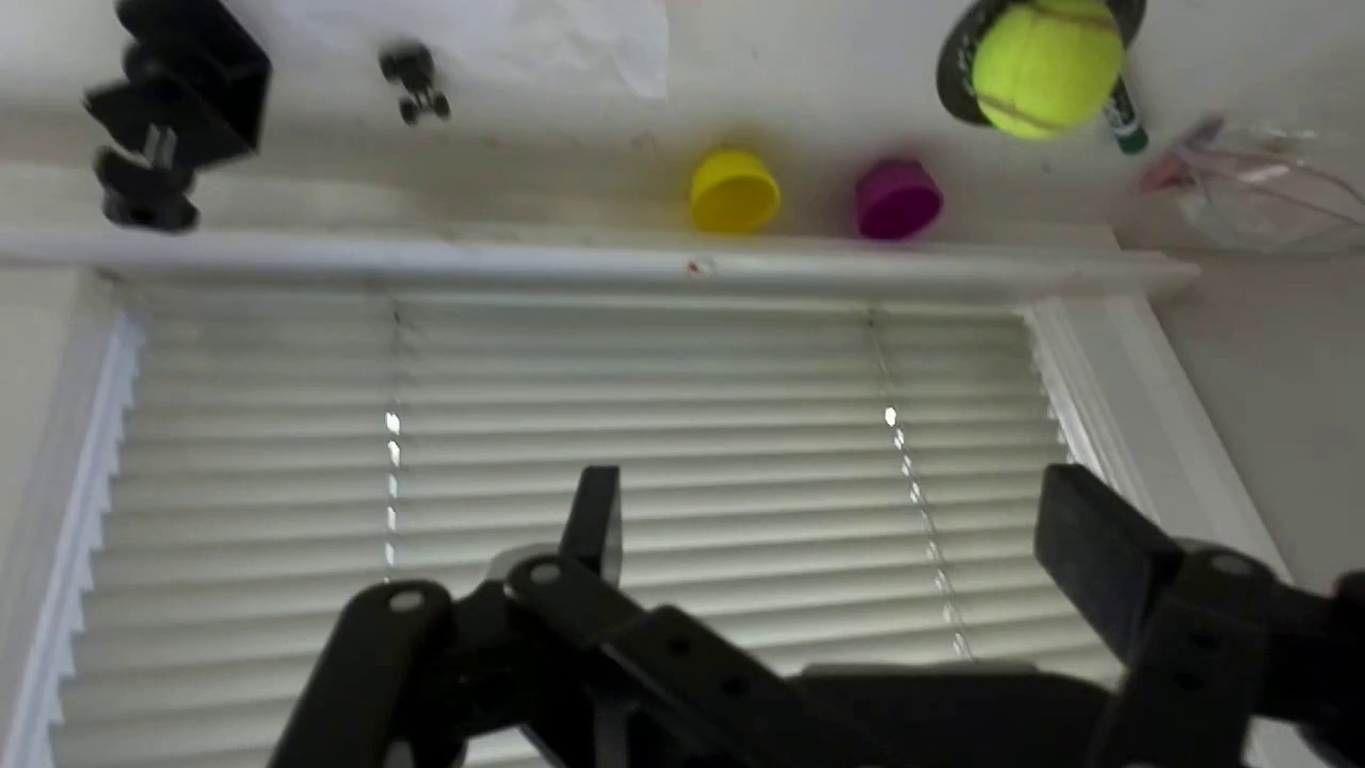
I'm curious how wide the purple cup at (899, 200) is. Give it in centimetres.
6.2 centimetres wide.
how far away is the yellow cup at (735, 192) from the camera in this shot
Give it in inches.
It's 20.2 inches away.
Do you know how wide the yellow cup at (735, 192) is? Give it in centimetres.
Around 6.0 centimetres, I'd say.
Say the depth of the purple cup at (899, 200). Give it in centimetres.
I'd say 54.5 centimetres.
